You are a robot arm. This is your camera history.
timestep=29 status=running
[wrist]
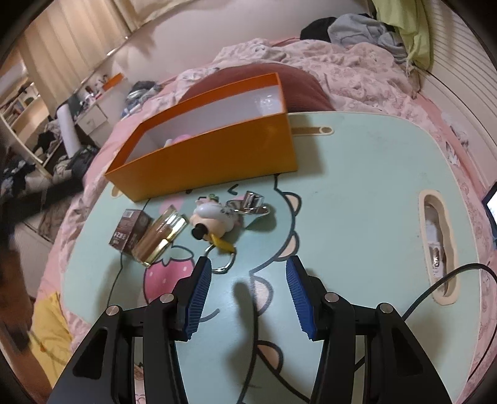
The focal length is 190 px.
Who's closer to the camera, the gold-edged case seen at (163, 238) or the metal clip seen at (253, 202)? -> The metal clip.
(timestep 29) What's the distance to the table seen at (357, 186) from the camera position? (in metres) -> 0.153 m.
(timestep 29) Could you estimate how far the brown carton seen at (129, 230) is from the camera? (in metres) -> 0.189 m.
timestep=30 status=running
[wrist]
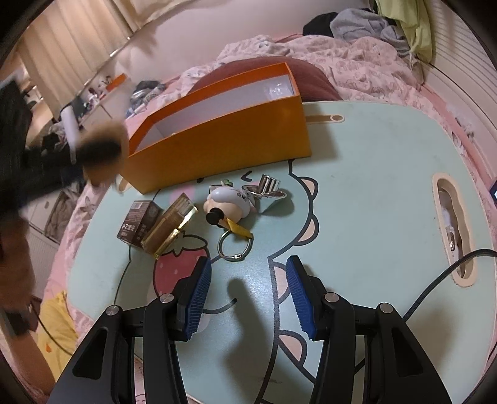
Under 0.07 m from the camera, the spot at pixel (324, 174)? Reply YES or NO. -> NO.
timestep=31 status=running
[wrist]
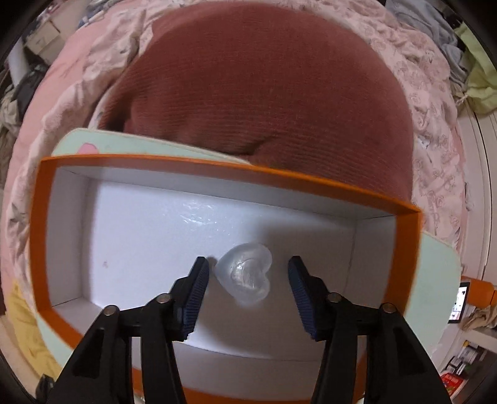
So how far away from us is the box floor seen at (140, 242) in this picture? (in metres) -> 0.130 m.
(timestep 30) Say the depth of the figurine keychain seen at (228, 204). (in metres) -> 0.144 m.
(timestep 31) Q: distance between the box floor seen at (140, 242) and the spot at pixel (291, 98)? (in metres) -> 0.144 m.
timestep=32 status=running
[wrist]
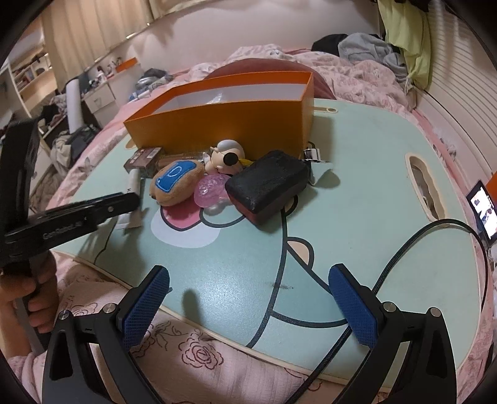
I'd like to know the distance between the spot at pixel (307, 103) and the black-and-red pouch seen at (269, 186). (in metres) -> 0.101 m.
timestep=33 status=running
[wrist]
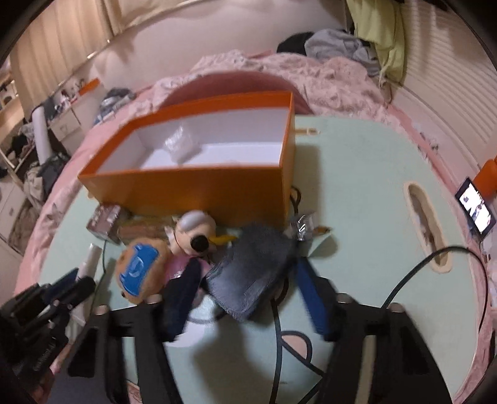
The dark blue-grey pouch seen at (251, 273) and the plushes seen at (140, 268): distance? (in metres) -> 0.081 m.
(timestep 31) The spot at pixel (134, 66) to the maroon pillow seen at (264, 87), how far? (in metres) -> 0.105 m.
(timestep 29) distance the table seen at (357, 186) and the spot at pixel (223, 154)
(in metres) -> 0.127 m.
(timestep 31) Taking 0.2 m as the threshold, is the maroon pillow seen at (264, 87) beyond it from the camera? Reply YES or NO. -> NO.
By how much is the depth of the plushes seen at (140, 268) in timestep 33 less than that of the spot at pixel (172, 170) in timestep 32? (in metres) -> 0.042 m.
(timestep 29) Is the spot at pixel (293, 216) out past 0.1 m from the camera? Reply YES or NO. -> YES.
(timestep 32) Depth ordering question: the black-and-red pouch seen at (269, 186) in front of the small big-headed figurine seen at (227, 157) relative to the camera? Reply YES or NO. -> YES.
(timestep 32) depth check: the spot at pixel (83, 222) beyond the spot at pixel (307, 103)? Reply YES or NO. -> NO.
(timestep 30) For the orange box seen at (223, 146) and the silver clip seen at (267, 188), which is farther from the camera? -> The orange box.
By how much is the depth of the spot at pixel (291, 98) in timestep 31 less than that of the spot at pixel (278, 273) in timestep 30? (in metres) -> 0.035 m.
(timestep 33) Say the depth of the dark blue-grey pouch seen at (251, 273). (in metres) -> 0.107 m.
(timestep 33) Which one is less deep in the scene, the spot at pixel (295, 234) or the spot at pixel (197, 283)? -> The spot at pixel (197, 283).
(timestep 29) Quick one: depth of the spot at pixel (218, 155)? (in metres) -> 0.171 m.
